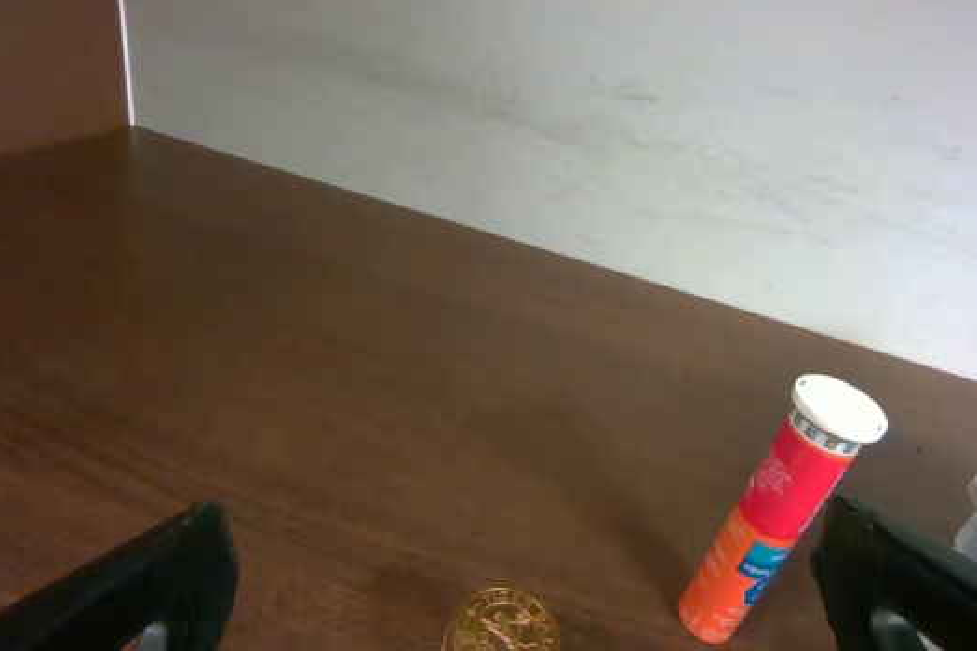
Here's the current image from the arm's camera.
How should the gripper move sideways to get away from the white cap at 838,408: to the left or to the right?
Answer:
Left
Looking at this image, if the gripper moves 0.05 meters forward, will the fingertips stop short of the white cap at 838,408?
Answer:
Yep
